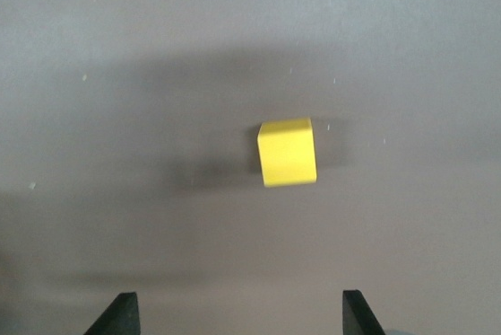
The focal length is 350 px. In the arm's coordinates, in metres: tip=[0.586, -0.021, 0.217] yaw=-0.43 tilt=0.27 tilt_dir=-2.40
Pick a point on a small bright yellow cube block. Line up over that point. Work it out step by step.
Small bright yellow cube block: pixel (284, 140)
Spot straight below the gripper: (270, 166)
Offset right in the picture: about 0.013 m
Offset up in the picture: about 0.026 m
Picture right, in the arm's axes = (cos(yaw), sin(yaw)) = (cos(-0.43), sin(-0.43)) = (0.909, -0.417)
Picture up, in the arm's axes = (-sin(yaw), cos(yaw)) = (0.417, 0.909)
Move = offset right * picture right + offset up * picture up = 0.013 * (0.909, -0.417) + 0.026 * (0.417, 0.909) = (0.023, 0.018) m
Goal = tip + move = (0.586, -0.021) + (0.023, 0.018) = (0.609, -0.003) m
Distance to move = sqrt(0.023^2 + 0.018^2) = 0.029 m
Lined up to begin with (within 0.02 m)? 0.029 >= 0.02, so no
